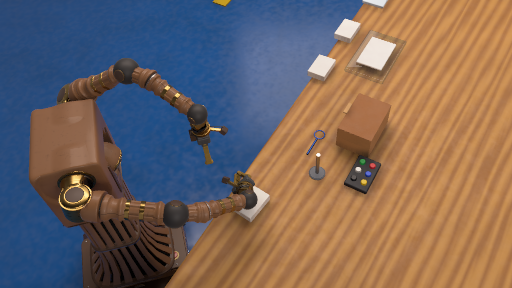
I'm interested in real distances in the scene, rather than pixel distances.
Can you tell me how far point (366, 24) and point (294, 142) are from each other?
86.0cm

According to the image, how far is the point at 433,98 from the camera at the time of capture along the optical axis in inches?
88.83

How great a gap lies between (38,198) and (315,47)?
2121mm

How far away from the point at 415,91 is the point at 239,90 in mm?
1384

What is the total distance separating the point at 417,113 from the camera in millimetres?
2211

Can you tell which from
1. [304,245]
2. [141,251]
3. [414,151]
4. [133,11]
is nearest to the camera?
[304,245]

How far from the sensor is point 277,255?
185.4 cm

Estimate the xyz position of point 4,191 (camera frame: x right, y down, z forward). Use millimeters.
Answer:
(-1543, 291, 2998)

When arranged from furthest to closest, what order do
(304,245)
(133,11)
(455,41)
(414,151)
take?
(133,11) > (455,41) > (414,151) > (304,245)

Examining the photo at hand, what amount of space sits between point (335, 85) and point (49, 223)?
71.65 inches

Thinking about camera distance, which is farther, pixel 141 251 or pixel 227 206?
pixel 141 251

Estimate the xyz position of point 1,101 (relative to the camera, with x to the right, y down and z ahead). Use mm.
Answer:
(-1796, -300, 3450)

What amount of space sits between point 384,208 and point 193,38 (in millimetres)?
2283

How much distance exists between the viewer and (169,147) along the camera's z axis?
3115 millimetres

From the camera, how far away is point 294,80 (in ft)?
11.111

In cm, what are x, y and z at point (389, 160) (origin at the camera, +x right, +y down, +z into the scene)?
(56.6, 7.0, 207.2)

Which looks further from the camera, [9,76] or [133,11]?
[133,11]

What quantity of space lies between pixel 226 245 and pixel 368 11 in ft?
4.994

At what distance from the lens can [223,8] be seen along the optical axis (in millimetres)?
3896

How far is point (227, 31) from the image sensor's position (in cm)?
373.1

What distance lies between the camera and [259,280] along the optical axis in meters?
1.801

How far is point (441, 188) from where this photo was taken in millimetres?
1977

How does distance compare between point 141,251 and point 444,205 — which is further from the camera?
point 141,251
